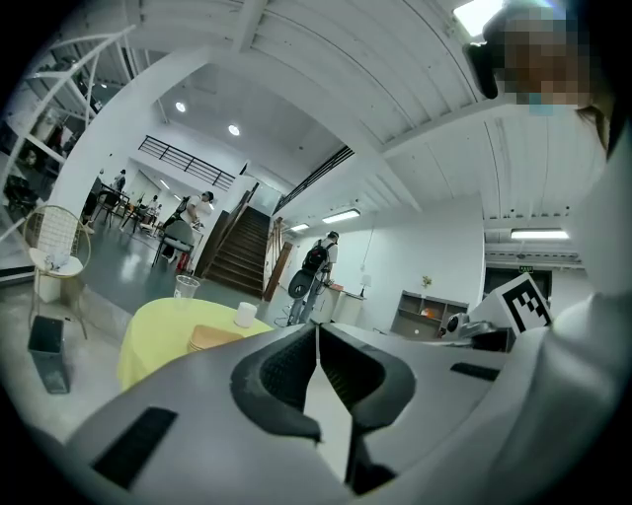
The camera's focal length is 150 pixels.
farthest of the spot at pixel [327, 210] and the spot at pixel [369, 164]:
the spot at pixel [327, 210]
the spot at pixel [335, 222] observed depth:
4.3 metres
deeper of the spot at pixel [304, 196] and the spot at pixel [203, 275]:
the spot at pixel [304, 196]
